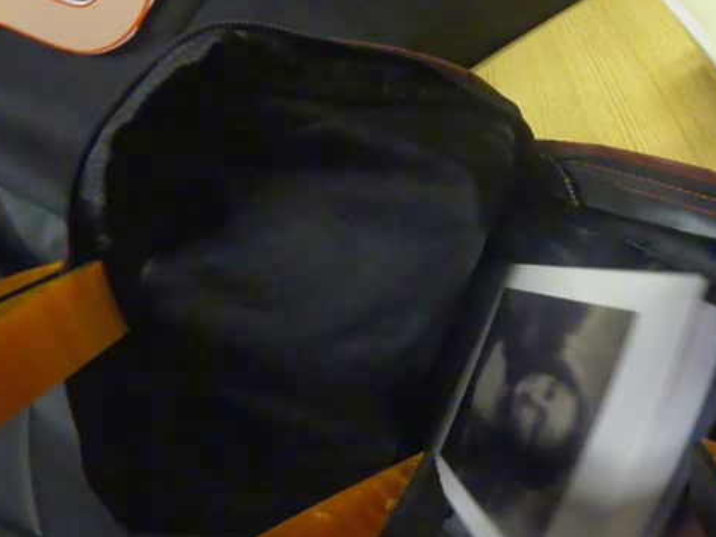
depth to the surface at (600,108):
341 millimetres
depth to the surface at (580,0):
407 millimetres
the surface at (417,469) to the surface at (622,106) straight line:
342 millimetres
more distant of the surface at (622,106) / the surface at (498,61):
The surface at (498,61)
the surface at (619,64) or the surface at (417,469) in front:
The surface at (417,469)
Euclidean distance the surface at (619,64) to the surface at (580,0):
144 millimetres
